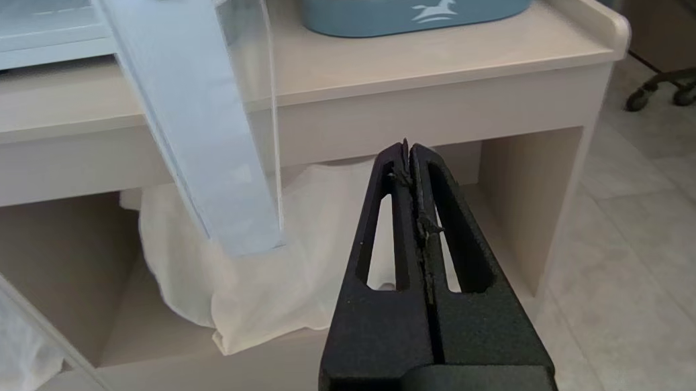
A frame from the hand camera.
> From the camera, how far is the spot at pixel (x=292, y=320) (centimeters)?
I'd estimate 79.4 centimeters.
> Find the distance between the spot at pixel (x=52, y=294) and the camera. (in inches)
28.2 inches, roughly.
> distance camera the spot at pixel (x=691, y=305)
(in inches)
It's about 45.6 inches away.
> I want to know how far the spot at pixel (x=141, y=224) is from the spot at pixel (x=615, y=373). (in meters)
Approximately 1.134 meters.
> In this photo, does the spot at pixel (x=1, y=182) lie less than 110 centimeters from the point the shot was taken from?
yep
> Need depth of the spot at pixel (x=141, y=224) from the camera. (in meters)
I'd say 0.715 meters.
